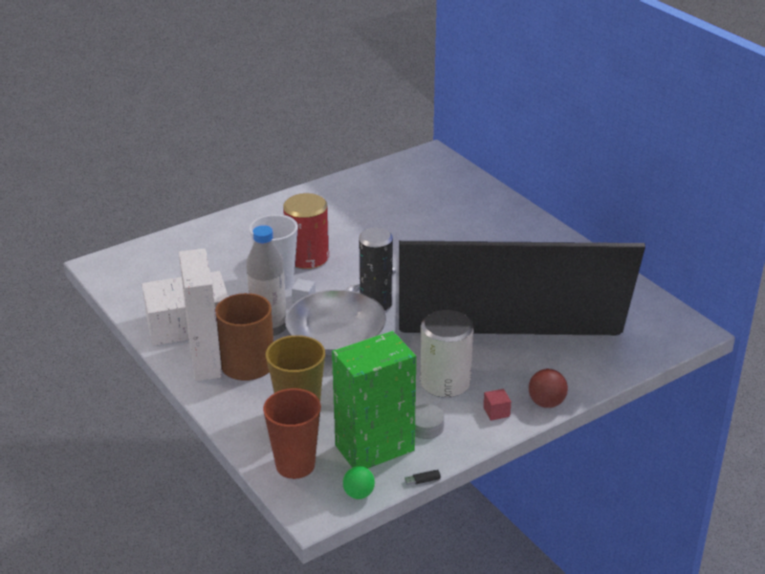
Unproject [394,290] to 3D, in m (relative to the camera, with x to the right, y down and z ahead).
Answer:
(0.020, 0.005, 2.009)

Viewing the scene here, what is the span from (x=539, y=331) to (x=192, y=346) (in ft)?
1.753

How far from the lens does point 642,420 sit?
7.130 ft

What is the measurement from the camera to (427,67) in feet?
15.130

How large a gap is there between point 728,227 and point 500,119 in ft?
1.783

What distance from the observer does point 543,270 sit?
1.776 m

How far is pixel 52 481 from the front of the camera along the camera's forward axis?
9.164 ft

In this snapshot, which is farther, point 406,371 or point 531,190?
point 531,190

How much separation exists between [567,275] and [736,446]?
1.299 meters

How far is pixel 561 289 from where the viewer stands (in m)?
1.812

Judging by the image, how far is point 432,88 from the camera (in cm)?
446.3

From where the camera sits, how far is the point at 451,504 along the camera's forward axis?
273.1 centimetres

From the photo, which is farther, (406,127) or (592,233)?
(406,127)

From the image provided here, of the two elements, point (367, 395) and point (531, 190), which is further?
point (531, 190)

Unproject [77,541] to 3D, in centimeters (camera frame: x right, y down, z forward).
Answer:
(-65.6, 54.9, 264.1)

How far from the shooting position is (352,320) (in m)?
1.930

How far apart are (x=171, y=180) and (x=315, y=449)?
2422mm
